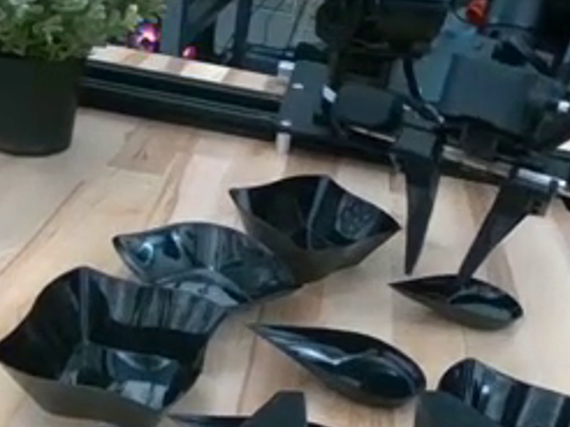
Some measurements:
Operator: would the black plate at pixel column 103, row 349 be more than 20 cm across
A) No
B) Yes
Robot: A) No
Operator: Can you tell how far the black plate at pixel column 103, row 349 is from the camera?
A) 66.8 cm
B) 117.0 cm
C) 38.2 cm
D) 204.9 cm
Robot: C) 38.2 cm
